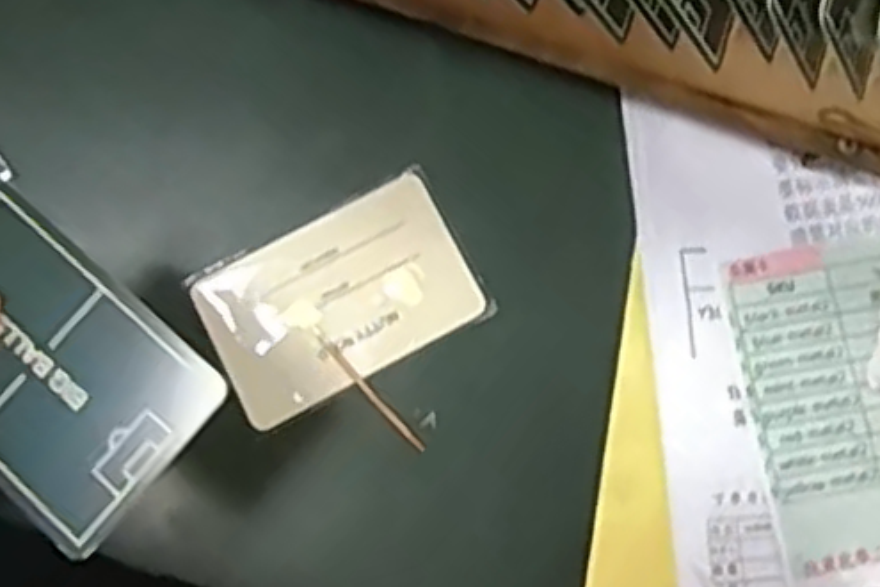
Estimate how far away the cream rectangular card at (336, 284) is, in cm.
35.0
